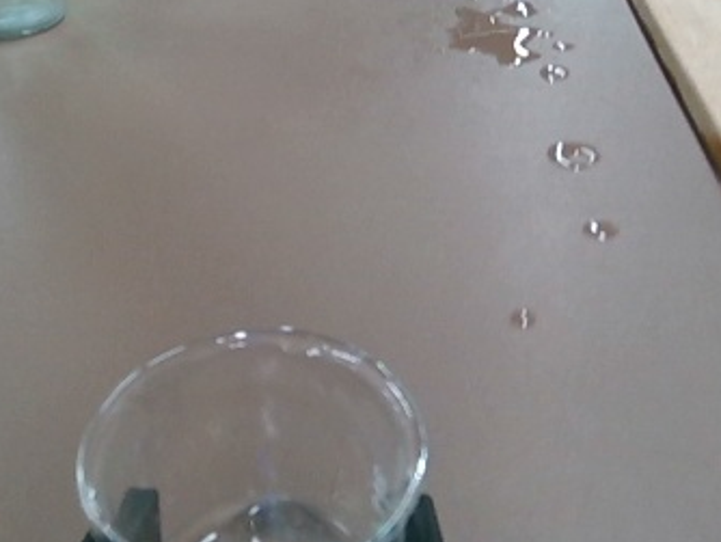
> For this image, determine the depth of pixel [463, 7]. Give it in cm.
58.2
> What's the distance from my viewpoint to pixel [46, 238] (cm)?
37.6
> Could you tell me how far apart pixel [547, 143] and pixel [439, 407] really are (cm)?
19.2
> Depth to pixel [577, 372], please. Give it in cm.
30.0
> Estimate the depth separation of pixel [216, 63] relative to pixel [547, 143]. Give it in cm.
9.4
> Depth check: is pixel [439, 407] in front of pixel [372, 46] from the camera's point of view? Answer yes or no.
Yes.
